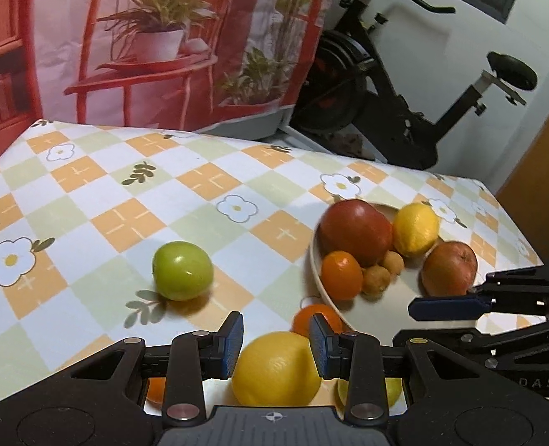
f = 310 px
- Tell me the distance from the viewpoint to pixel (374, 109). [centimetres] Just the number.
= 121.9
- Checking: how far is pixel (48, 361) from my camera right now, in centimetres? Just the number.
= 16.4
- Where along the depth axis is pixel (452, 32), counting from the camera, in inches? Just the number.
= 40.6
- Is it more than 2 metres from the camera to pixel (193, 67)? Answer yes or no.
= no
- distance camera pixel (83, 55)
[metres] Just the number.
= 0.507
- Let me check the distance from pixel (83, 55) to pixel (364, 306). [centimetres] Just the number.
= 70.0
